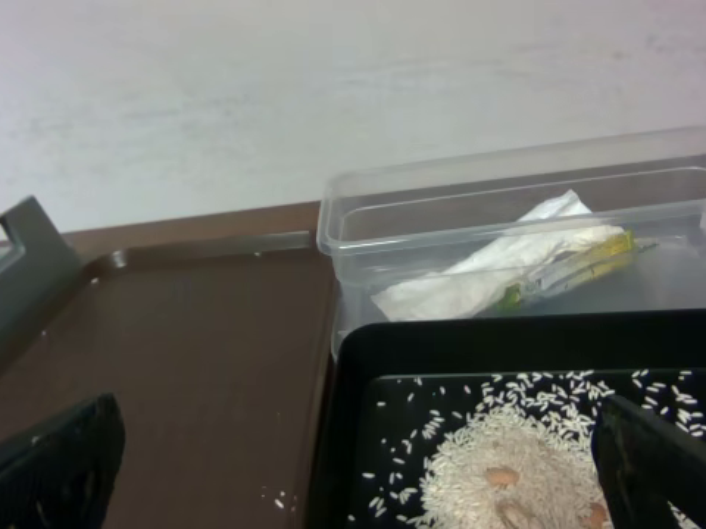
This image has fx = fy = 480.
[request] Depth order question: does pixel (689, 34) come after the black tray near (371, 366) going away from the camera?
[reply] Yep
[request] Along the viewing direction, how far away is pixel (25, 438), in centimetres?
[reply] The camera is 7.6 cm from pixel (25, 438).
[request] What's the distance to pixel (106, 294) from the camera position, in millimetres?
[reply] 494 mm or so.
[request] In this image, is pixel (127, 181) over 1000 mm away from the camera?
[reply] Nope
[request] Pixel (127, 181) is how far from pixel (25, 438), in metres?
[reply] They're about 0.612 m apart.
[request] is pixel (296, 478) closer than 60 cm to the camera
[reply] Yep
